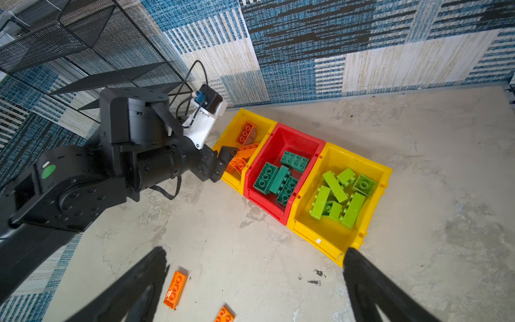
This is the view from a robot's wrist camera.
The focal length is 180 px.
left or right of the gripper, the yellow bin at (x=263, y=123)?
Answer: The yellow bin at (x=263, y=123)? right.
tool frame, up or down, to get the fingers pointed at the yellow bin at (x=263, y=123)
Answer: To aim directly at the yellow bin at (x=263, y=123), the end effector must shift, in its own frame, down.
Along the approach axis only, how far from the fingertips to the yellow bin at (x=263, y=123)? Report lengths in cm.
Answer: 38.1 centimeters forward.
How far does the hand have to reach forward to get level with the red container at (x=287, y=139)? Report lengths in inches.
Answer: It's 14.3 inches.
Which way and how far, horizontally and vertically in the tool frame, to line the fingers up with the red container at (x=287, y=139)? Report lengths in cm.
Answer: The alignment correction needed for the red container at (x=287, y=139) in the gripper's own frame is 8.6 centimeters to the right and 7.6 centimeters down.
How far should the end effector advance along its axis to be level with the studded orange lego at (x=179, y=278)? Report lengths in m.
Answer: Close to 0.202 meters.
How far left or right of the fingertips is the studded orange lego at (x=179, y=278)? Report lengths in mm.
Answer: Around 173 millimeters to the left.
